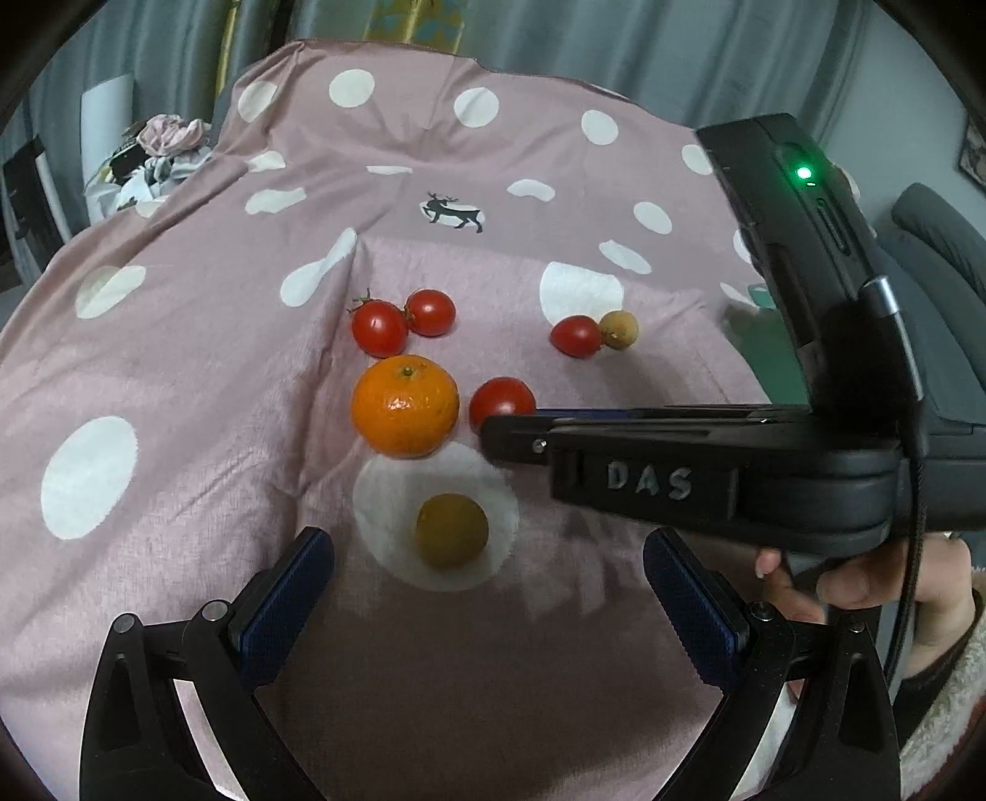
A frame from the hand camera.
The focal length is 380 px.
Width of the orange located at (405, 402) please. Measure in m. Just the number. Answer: 0.043
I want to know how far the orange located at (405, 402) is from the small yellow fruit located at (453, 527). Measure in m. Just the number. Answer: 0.048
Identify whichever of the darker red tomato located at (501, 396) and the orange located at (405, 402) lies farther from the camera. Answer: darker red tomato
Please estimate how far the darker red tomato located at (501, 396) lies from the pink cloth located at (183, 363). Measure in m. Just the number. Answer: 0.172
